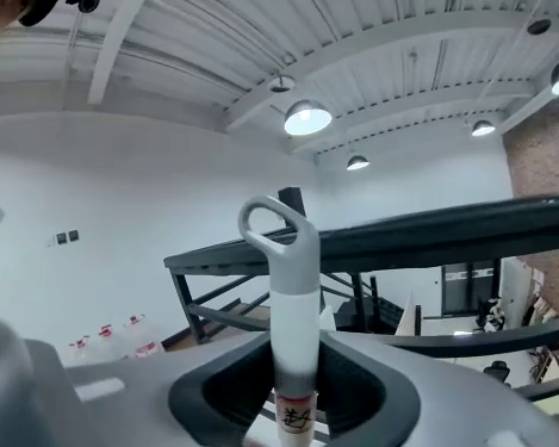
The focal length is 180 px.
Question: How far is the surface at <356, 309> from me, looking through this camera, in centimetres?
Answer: 279.9 centimetres

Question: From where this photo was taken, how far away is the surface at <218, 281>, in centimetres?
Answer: 229.9 centimetres

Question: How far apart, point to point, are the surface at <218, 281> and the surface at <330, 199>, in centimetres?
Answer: 432.3 centimetres

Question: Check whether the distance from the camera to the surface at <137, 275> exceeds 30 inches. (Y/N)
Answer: Y

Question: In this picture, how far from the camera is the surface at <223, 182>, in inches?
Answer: 103.7 inches

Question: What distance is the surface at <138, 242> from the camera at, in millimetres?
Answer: 1639 millimetres

